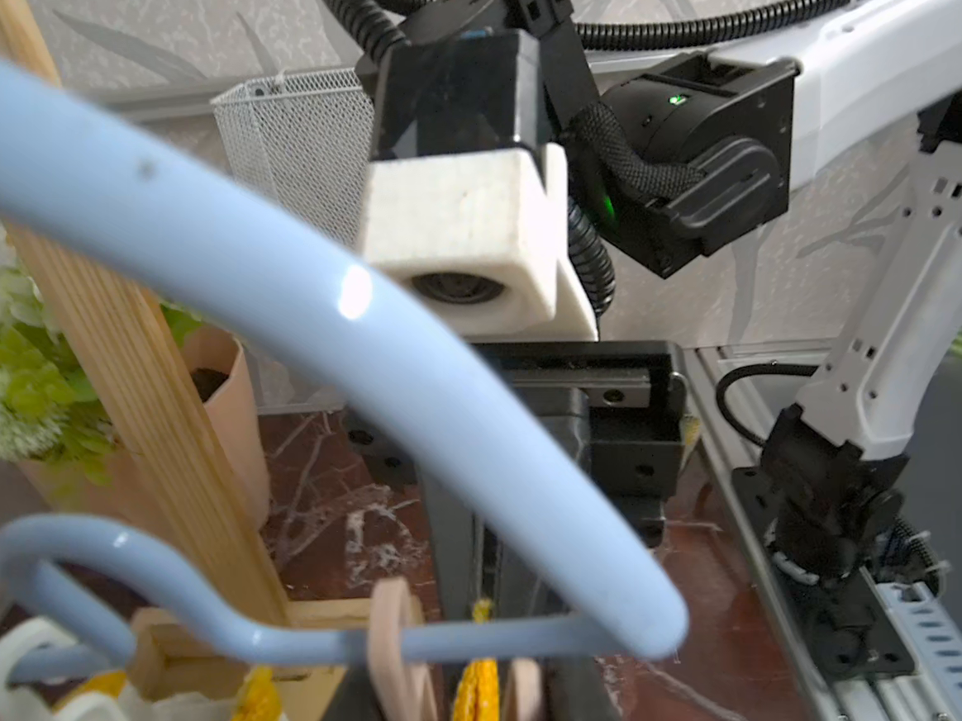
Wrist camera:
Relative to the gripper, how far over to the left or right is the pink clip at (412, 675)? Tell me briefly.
I'd say 0.8 cm to the left.
